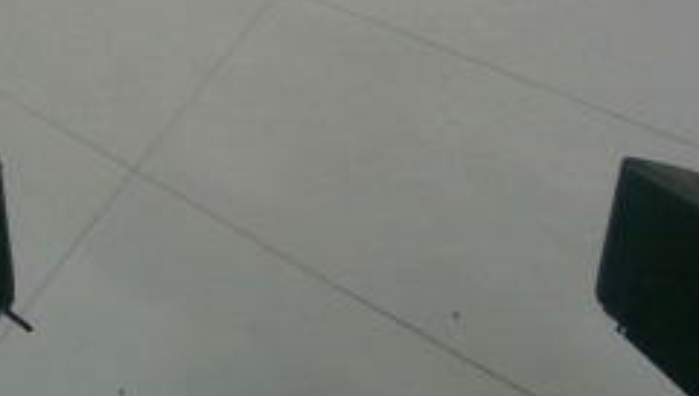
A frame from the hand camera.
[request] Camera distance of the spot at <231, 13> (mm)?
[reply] About 232 millimetres.
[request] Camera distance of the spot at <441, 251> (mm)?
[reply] About 194 millimetres.
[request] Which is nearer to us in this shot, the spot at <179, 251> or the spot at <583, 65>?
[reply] The spot at <179, 251>.
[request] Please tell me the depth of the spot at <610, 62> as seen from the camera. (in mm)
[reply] About 224 millimetres.
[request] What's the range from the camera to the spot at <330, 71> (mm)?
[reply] About 221 millimetres.
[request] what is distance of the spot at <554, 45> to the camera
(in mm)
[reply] About 227 millimetres.
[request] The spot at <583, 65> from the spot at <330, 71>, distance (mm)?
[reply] About 84 millimetres.
